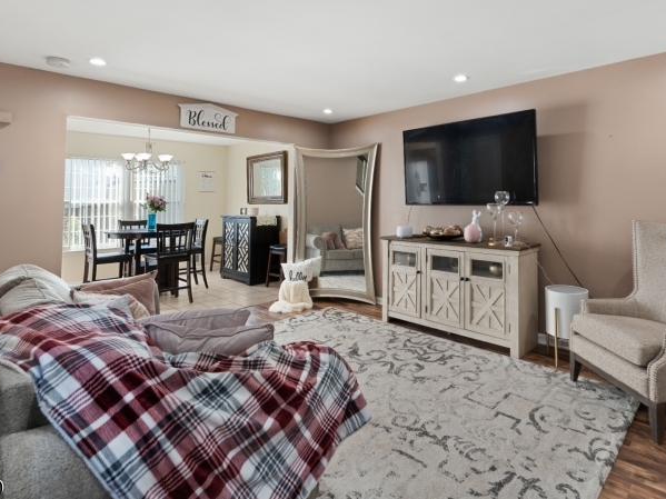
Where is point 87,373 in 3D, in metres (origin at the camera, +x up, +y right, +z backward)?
(-0.29, -0.56, -1.03)

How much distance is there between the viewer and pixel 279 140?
204 inches

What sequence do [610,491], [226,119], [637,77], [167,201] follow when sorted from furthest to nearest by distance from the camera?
[167,201] > [226,119] > [637,77] > [610,491]

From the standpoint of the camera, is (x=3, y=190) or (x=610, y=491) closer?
(x=610, y=491)

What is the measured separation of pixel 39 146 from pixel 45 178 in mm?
260

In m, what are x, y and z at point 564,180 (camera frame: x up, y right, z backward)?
(0.58, 1.96, -3.38)

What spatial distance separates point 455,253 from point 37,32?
339 centimetres

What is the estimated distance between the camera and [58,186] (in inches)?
150

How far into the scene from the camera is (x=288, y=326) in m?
4.26

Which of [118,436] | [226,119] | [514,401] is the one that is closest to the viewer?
[118,436]

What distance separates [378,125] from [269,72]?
183 cm

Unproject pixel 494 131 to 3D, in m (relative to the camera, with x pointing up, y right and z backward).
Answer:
(1.04, 1.43, -3.58)

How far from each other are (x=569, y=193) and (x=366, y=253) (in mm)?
2454

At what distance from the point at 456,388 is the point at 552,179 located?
2.02 metres

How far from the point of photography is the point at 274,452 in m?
1.22

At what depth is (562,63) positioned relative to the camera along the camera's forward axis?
312cm

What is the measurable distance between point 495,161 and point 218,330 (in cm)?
301

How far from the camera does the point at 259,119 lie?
195 inches

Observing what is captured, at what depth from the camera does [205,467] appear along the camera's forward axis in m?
1.05

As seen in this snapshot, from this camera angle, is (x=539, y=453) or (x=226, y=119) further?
(x=226, y=119)

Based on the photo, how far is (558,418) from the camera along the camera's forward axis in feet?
7.34

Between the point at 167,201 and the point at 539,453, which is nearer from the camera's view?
the point at 539,453

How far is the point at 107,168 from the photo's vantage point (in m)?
7.11
